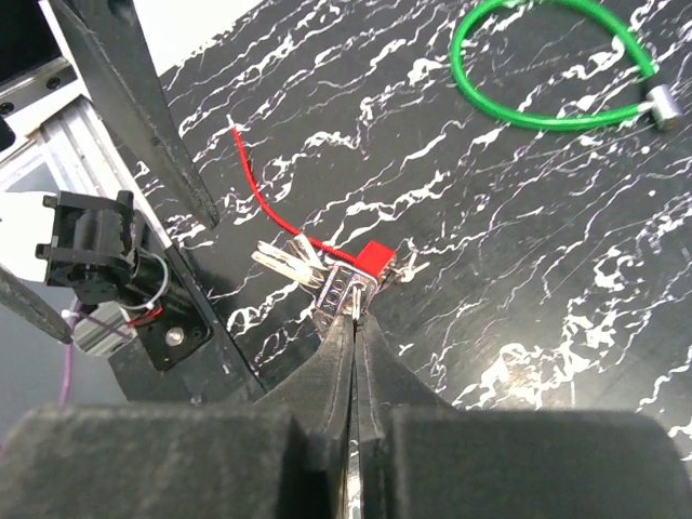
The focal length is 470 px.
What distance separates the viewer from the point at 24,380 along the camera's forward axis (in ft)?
1.726

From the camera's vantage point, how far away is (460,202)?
1.586 feet

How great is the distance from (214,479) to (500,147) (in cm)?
51.3

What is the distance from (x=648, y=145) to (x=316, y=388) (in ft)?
1.654

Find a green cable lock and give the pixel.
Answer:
(550,121)

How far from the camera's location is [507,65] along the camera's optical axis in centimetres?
53.0

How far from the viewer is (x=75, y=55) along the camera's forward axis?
0.160 m

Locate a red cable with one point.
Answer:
(261, 199)

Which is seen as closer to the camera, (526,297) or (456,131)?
(526,297)

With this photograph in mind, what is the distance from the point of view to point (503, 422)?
0.033 m

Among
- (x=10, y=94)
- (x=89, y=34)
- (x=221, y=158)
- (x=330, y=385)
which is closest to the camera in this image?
(x=330, y=385)

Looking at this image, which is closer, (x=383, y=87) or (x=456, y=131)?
(x=456, y=131)

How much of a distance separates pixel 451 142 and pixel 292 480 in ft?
1.665

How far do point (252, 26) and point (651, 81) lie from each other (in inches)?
19.46

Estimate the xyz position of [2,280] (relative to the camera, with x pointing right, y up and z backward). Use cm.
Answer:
(-10.4, -0.6, -14.5)

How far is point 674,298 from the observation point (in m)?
0.404

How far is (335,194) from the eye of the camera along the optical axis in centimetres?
52.1

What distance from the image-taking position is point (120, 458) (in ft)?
0.105

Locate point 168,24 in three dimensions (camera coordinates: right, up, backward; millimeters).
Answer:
(-242, 321, -646)
